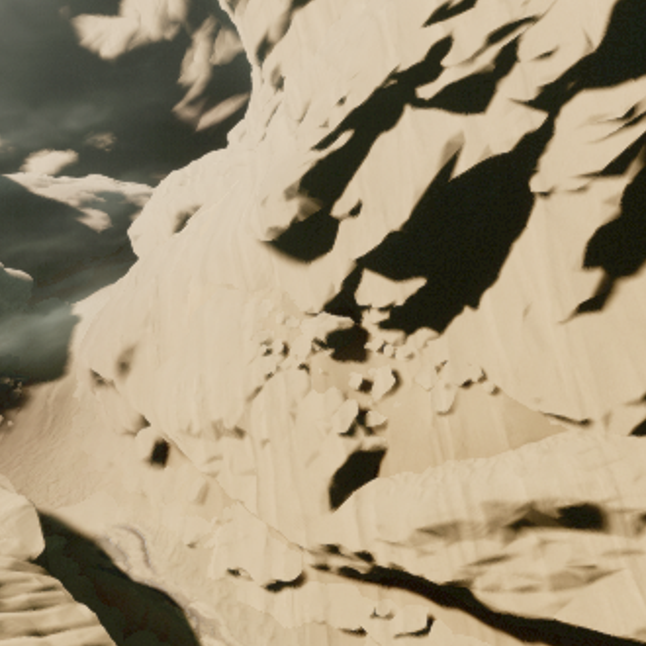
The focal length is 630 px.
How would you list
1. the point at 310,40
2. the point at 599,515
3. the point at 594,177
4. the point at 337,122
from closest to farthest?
1. the point at 599,515
2. the point at 594,177
3. the point at 337,122
4. the point at 310,40

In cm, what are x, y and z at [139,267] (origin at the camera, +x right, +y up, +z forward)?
(-912, 264, 3080)

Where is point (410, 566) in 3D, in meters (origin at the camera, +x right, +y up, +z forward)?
(2.05, -5.86, 14.62)

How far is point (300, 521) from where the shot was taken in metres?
17.3

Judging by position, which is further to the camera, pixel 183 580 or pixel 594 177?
pixel 183 580

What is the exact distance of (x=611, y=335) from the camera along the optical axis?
14.6 metres

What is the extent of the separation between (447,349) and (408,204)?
4064 mm

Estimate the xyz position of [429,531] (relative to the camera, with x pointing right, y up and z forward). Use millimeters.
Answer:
(2467, -4929, 14458)

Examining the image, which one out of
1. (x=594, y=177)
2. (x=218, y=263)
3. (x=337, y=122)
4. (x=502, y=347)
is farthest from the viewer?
(x=218, y=263)

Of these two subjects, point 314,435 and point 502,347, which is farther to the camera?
point 314,435

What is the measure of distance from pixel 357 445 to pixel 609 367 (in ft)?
21.6

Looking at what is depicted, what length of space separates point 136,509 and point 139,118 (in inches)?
2734

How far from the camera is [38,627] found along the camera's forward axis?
12904 millimetres

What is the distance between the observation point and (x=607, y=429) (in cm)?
1433

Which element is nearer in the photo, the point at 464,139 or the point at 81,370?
the point at 464,139

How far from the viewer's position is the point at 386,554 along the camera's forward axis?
49.6 ft

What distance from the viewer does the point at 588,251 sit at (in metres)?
15.1

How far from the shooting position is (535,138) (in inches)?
632

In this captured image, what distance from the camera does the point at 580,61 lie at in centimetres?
1434

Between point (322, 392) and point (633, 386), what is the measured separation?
26.7 ft

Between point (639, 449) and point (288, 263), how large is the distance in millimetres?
12541

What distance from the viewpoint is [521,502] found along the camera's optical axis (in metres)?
13.8

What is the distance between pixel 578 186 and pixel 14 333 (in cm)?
3511
